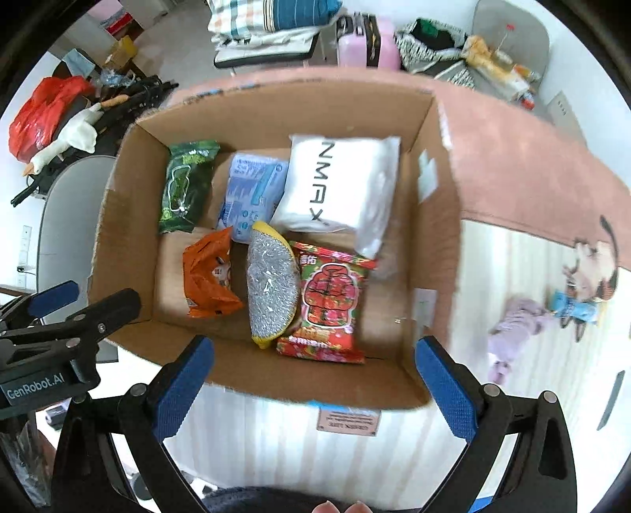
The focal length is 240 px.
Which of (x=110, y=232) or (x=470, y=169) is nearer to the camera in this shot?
(x=110, y=232)

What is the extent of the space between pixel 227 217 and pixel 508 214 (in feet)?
1.119

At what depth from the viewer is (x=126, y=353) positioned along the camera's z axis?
289 mm

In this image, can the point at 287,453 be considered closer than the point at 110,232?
No

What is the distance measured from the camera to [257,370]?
182 mm

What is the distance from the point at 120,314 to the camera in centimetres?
9.5

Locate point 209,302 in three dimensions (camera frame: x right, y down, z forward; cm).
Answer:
(-10.4, 3.5, 22.5)

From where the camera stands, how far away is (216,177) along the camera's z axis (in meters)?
0.278

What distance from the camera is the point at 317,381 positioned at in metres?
0.172

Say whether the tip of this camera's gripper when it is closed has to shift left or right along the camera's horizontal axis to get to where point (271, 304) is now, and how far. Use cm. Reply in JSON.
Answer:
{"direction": "left", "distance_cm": 3.9}

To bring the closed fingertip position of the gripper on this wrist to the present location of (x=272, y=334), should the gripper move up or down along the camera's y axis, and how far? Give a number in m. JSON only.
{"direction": "down", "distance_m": 0.026}

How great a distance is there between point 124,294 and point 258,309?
128 millimetres

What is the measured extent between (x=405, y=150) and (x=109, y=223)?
1.140 feet

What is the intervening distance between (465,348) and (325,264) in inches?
7.54

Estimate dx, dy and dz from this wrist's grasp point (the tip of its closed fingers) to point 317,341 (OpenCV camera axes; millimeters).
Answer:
(2, 31, 83)

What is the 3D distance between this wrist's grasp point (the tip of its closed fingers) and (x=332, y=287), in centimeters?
8.7

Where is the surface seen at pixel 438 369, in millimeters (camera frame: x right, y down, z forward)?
(49, 40, 81)

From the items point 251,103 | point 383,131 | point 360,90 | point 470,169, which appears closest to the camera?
point 360,90

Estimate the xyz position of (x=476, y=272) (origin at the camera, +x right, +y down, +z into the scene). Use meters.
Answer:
(0.189, 0.006, 0.236)

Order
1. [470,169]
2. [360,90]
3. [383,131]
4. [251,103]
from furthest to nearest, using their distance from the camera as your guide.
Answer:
[470,169]
[383,131]
[251,103]
[360,90]

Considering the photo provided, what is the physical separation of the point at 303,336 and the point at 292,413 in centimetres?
12.0

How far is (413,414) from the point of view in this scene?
0.762ft

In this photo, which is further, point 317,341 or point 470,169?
point 470,169

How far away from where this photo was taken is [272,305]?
21.4cm

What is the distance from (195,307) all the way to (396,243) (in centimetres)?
22.4

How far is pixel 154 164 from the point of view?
24.5 cm

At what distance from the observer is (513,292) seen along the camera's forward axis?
226 mm
